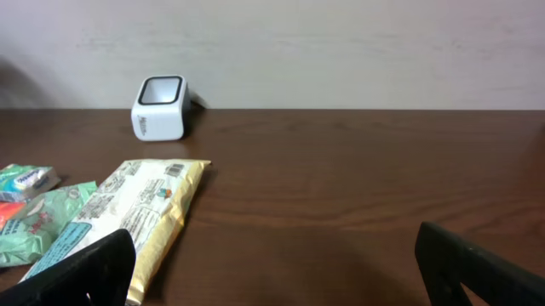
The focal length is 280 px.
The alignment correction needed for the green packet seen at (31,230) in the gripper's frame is 24.0 cm left and 11.4 cm down.
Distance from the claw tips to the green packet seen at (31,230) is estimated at 30.1 cm.
